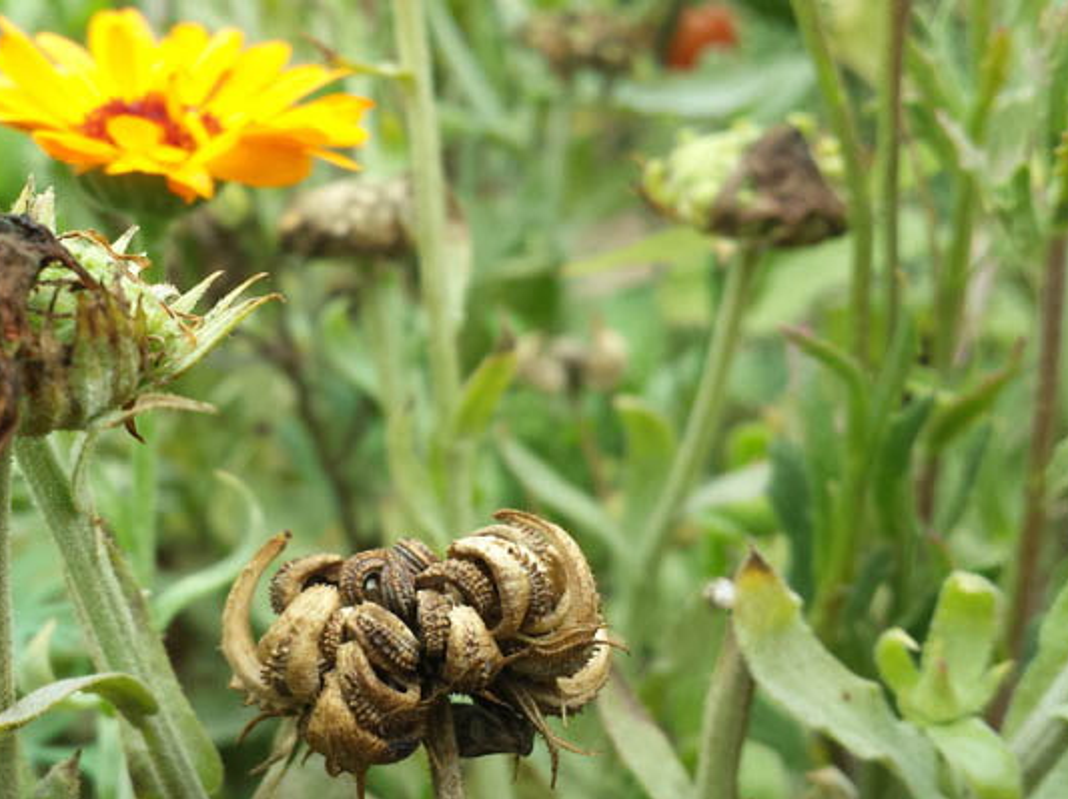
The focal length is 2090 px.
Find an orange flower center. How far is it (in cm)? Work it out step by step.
Location: (149, 115)
Endpoints: (87, 115), (219, 127)
Size in pixels = √((219 - 87)² + (127 - 115)²) = 133 px
Physical size ≈ 1.1 cm
Distance = focal length · physical size / size in pixels = 2090 · 1.1 / 133 = 17.3 cm
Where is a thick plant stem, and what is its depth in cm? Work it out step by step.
Location: (1038, 447)
Endpoints: (1018, 655), (1062, 235)
Size in pixels = √((1062 - 1018)² + (655 - 235)²) = 422 px
Physical size ≈ 4.2 cm
Distance = focal length · physical size / size in pixels = 2090 · 4.2 / 422 = 20.8 cm
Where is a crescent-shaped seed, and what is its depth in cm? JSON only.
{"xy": [501, 577], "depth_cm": 14.0}
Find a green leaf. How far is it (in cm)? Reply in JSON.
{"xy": [33, 707], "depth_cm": 13.9}
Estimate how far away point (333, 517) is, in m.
0.272
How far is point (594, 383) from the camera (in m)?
0.282
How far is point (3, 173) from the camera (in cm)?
27.9
